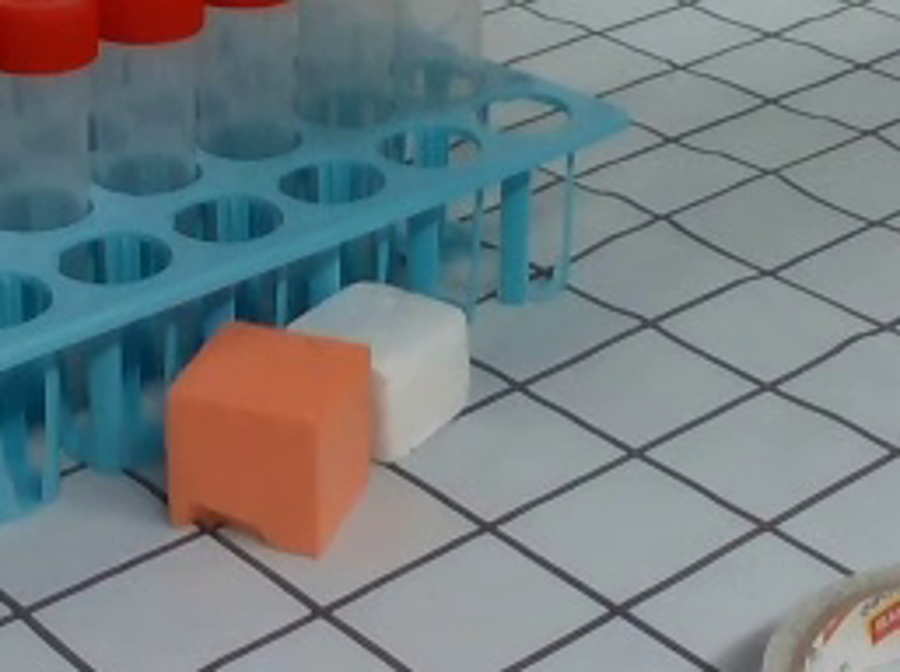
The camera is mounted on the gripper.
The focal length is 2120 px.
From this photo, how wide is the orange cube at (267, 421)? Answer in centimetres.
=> 4.8 centimetres
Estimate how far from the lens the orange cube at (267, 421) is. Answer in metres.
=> 0.468 metres
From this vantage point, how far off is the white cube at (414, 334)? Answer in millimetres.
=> 511 millimetres
